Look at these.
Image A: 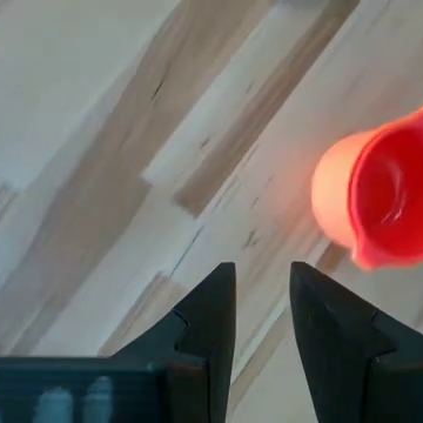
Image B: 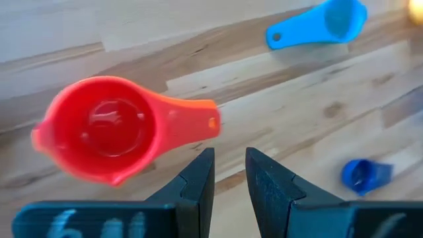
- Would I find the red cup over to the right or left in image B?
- left
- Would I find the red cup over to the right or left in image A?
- right
